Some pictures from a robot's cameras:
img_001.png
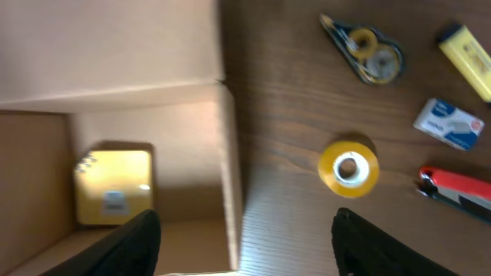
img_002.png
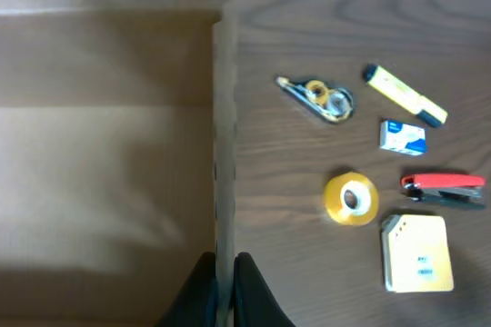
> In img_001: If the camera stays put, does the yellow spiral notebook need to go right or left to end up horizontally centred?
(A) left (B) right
B
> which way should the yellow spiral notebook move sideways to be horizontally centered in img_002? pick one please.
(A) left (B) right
A
